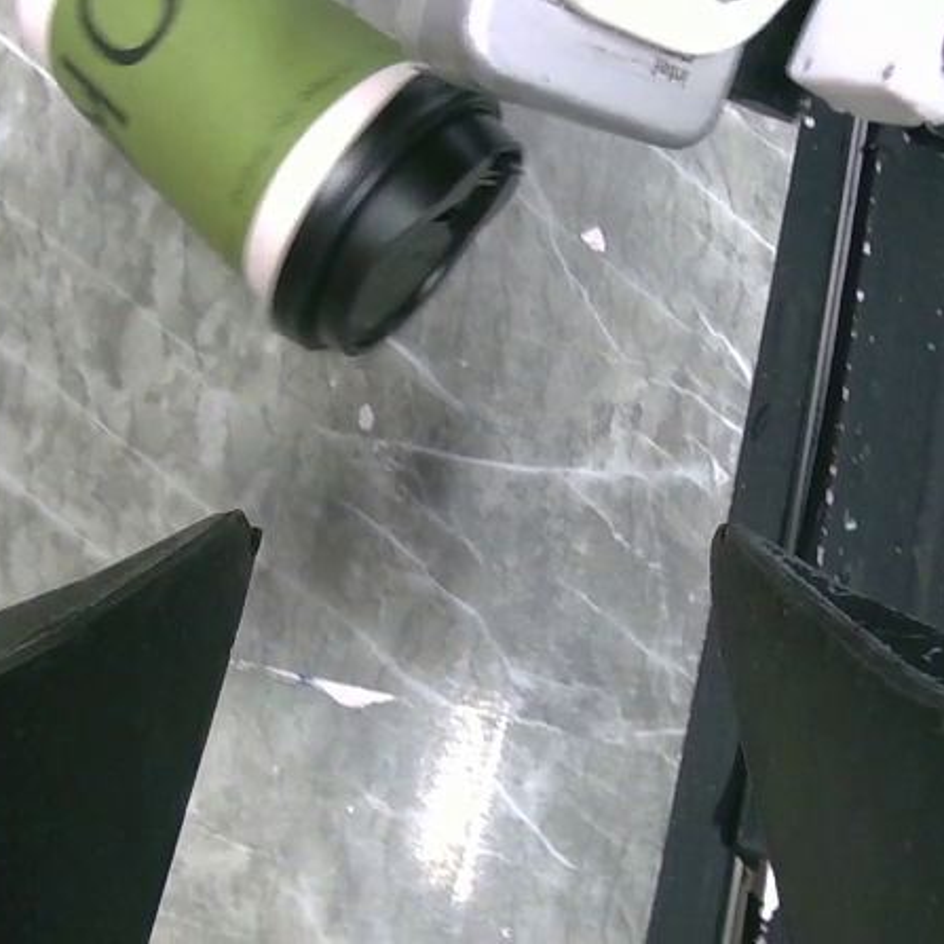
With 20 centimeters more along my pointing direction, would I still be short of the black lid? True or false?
false
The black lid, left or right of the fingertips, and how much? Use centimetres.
left by 2.2
